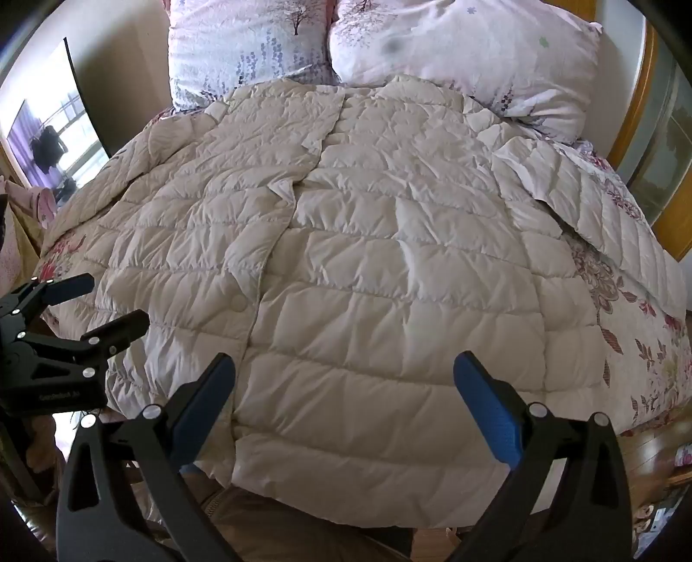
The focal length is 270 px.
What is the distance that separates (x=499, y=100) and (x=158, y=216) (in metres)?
0.53

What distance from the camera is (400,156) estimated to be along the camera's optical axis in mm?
237

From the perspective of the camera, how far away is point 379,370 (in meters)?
0.13

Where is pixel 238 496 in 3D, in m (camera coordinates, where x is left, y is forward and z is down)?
(0.060, 0.105, 0.120)

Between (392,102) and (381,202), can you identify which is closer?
(381,202)

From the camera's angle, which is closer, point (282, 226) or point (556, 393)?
point (556, 393)

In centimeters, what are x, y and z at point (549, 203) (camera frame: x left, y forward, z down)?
(-20.5, 19.8, -8.0)

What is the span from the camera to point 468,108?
0.33 m

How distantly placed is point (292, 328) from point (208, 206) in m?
0.15

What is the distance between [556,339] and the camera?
5.26 inches

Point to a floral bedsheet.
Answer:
(626, 328)

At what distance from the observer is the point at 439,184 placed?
209mm

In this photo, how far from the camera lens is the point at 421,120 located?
30.3cm

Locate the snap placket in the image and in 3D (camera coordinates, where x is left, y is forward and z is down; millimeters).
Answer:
(238, 304), at (63, 149, 13)

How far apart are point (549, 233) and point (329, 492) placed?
252 millimetres

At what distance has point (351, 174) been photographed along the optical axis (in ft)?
0.71

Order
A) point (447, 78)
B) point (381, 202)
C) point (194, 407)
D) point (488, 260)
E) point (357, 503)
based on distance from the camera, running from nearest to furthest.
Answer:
1. point (194, 407)
2. point (357, 503)
3. point (488, 260)
4. point (381, 202)
5. point (447, 78)

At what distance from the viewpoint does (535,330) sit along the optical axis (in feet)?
0.44

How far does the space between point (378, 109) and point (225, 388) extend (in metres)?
0.38
